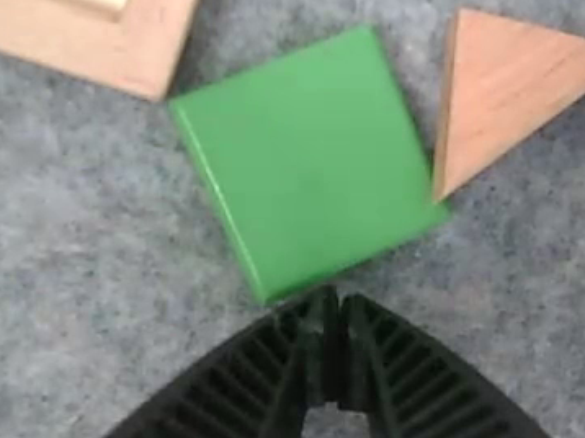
Seen from the camera, in which direction would pushing the green square sideways first bring it nearer to the tan triangle: right or left?
=> Right
If an object at the centre and the tan triangle were listed from left to right, would the tan triangle be listed after or before the centre object?
=> After
Tearing strips off a print of this image starting at its top, which of the green square or the tan triangle is torn away first?
=> The tan triangle
